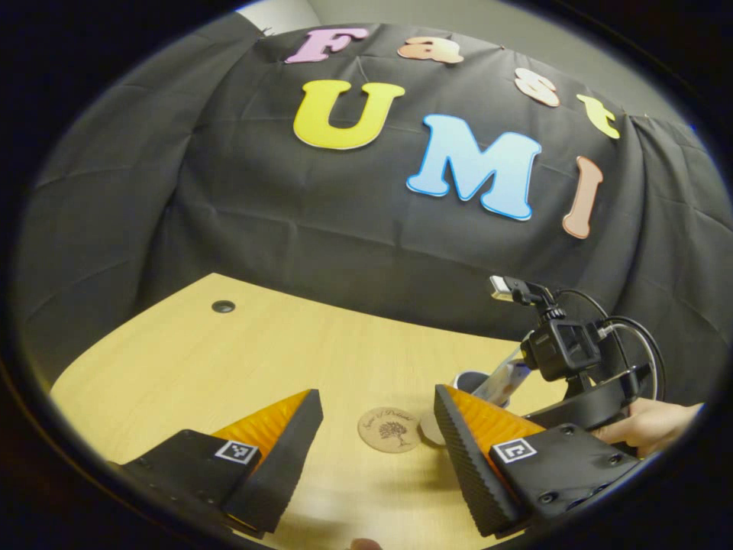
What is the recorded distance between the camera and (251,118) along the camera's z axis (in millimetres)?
691

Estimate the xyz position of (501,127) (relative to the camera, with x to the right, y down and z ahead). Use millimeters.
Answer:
(466, -611, 622)

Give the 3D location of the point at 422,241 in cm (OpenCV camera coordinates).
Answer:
(18.5, -12.9, 78.9)

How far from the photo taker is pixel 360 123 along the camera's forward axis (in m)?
0.695

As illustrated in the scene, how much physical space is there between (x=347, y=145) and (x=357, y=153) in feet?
0.189

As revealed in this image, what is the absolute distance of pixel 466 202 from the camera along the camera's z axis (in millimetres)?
734

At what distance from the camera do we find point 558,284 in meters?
0.752

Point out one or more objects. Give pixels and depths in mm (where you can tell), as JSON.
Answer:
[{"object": "light wooden desk", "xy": [257, 359], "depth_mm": 422}, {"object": "cup", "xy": [469, 380]}, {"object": "round cork coaster", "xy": [389, 429], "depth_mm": 322}]

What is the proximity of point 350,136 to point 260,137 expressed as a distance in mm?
344

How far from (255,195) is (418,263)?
2.131ft

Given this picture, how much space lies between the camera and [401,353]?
563 millimetres

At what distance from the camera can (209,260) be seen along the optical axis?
0.870m

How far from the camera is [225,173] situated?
0.760 m

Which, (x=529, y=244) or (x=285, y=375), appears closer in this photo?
(x=285, y=375)

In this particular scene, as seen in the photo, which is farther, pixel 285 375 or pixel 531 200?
pixel 531 200

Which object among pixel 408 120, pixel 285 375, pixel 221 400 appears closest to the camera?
pixel 221 400

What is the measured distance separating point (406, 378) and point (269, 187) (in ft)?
2.624

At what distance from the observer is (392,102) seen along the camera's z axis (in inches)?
25.85
